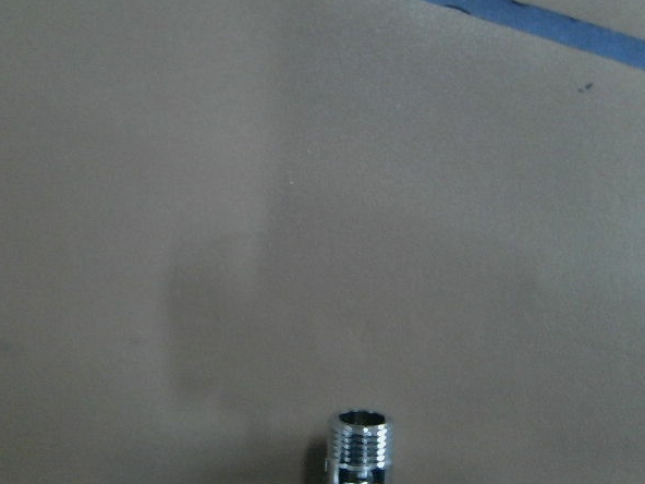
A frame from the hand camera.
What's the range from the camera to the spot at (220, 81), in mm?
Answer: About 183 mm.
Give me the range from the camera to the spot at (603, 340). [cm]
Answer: Roughly 18.3 cm.
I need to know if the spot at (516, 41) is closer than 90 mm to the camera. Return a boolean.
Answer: false
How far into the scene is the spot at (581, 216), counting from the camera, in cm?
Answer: Roughly 18.2 cm from the viewpoint.
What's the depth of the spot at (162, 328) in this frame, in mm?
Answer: The camera is 184 mm from the spot at (162, 328).
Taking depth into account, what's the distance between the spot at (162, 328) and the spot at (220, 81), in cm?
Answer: Looks like 9.2 cm.
